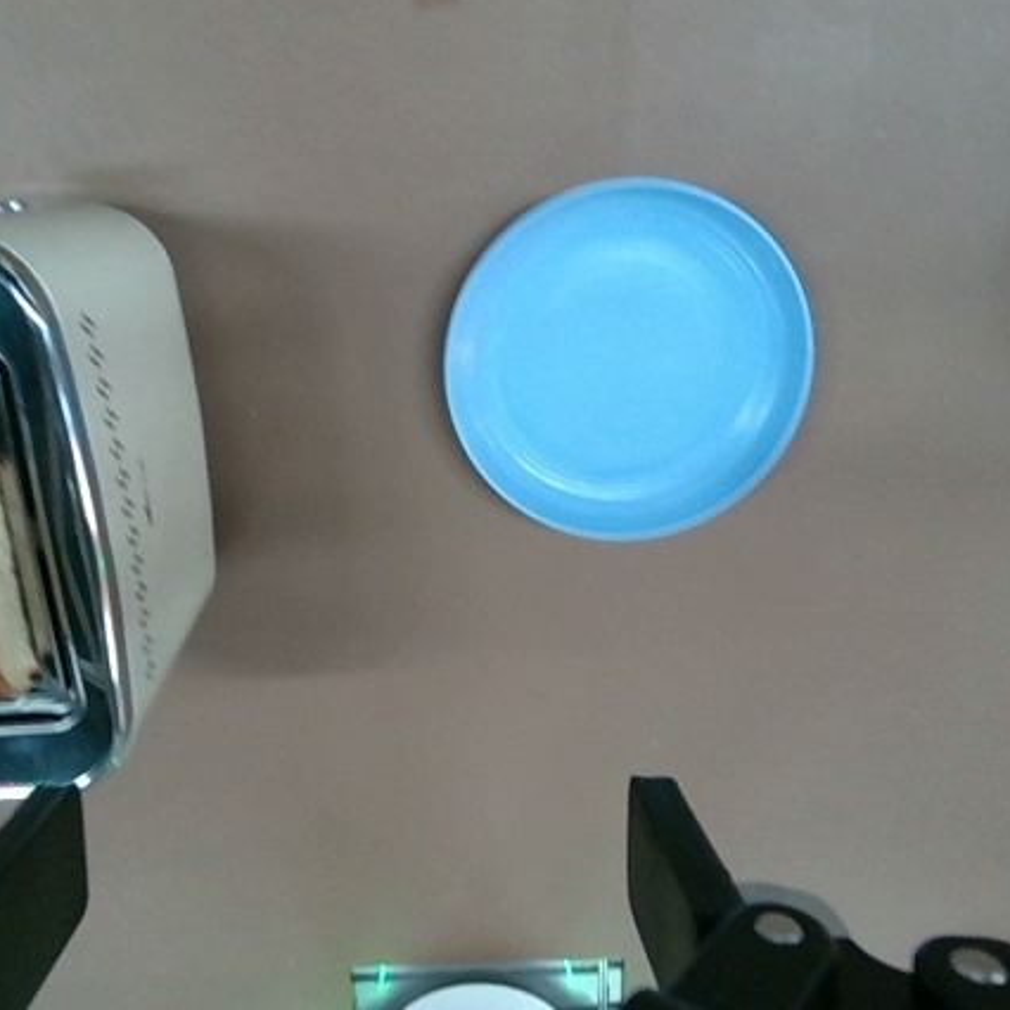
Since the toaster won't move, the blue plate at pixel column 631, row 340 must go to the left in the image to meet it.
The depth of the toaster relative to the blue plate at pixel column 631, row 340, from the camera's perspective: closer.
